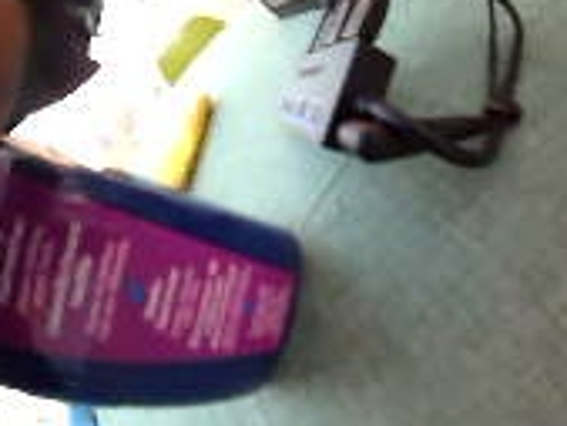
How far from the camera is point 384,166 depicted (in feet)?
0.34

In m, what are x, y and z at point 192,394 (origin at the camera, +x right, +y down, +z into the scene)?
(-0.031, 0.060, 0.075)

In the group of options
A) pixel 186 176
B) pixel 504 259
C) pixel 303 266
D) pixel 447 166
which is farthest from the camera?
pixel 186 176

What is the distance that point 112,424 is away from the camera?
8.41 inches

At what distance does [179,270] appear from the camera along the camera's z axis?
7.6 centimetres

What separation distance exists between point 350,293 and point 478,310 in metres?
0.04

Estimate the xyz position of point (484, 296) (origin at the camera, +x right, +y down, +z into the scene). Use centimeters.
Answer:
(5.4, 2.2, 5.9)

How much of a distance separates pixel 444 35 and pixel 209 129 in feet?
0.80

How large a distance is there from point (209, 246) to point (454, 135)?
0.08 meters

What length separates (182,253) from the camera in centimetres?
7.8

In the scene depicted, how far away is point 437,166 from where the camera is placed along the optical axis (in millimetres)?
87

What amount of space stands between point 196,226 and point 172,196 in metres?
0.01

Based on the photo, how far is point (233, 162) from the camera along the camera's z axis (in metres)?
0.21

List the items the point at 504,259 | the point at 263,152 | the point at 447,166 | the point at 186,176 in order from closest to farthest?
the point at 504,259 → the point at 447,166 → the point at 263,152 → the point at 186,176

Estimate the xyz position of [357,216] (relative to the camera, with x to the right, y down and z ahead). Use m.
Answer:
(0.029, 0.001, 0.105)

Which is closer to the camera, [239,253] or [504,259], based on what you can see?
[504,259]

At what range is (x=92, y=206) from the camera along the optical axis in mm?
64

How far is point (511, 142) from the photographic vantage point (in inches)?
2.68

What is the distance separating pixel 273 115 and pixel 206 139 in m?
0.12

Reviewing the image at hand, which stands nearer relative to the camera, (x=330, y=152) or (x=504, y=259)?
(x=504, y=259)

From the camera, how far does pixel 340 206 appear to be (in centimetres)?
11.4

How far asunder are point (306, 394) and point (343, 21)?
0.471 feet

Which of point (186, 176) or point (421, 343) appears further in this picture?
point (186, 176)
